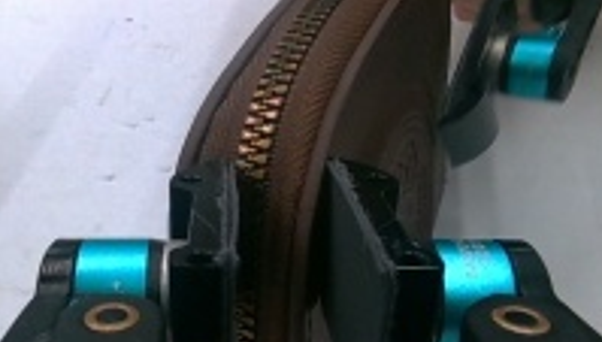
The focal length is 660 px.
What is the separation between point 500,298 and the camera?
0.256ft

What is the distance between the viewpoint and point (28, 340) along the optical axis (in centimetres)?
7.2

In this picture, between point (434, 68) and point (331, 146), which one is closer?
point (331, 146)

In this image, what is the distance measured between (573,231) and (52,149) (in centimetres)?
17.2

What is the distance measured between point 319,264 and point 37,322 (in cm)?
4.4

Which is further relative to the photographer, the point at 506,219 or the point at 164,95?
the point at 164,95

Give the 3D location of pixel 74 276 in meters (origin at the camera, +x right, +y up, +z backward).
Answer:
(-0.030, -0.014, -0.084)

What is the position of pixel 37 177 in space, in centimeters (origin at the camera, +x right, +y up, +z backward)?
(-9.0, -0.2, -21.6)

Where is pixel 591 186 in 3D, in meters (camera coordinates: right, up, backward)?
(0.092, -0.005, -0.224)

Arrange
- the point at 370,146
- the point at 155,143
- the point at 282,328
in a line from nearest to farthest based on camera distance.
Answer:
the point at 282,328 → the point at 370,146 → the point at 155,143

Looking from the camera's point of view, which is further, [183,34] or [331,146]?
[183,34]

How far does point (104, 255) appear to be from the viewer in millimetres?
87

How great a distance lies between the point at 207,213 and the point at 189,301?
0.58 inches

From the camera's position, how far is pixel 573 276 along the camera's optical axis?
194mm

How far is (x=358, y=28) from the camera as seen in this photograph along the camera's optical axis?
117 millimetres

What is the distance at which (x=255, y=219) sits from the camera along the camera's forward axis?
0.10 metres

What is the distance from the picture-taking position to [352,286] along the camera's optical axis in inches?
3.45

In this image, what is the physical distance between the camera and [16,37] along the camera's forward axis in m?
0.28

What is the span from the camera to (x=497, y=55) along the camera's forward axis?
16.5 cm

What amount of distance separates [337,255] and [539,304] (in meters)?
0.03

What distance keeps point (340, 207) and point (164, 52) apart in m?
0.20

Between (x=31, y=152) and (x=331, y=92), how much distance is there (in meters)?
0.15

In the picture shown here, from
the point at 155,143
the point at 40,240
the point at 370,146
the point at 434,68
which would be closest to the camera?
the point at 370,146
